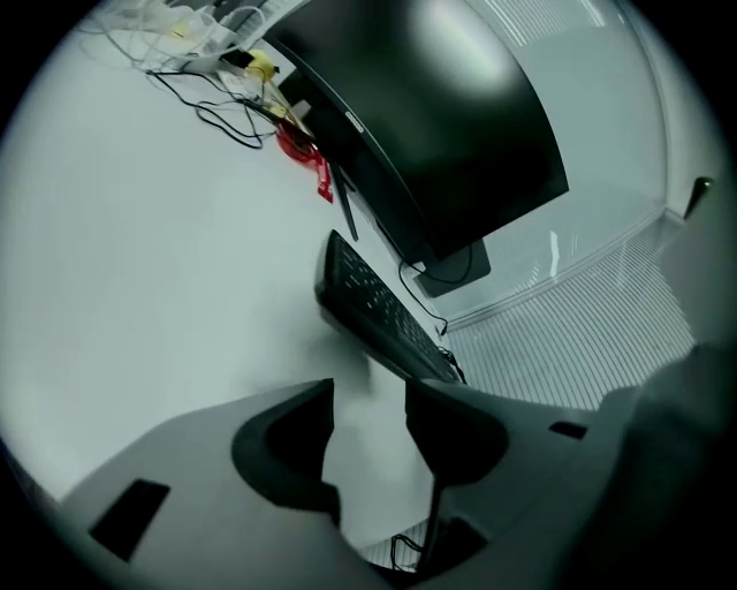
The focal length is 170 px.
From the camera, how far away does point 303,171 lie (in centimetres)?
24.4

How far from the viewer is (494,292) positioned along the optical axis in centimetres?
63.9

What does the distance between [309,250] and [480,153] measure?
0.335 meters

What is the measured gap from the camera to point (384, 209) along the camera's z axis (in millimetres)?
445

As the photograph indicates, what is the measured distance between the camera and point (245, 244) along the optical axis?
0.395 feet

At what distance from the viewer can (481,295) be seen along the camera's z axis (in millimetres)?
659

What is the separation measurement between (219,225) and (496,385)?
0.780 meters

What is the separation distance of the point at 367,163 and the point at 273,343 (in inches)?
17.49

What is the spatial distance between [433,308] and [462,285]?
0.553 ft

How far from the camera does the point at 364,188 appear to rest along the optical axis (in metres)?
0.417

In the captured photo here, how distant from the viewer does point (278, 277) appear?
13.8cm

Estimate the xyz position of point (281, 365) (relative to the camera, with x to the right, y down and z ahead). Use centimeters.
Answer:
(-6.0, 4.9, 10.9)

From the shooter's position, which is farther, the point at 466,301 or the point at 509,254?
the point at 466,301

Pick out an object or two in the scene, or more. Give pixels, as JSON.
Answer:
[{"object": "keyboard", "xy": [379, 310]}]

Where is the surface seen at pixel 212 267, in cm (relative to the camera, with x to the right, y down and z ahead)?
(-10.2, -1.8, 9.2)

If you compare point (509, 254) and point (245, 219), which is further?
point (509, 254)

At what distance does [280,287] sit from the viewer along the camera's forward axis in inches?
5.34

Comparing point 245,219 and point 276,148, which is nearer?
point 245,219
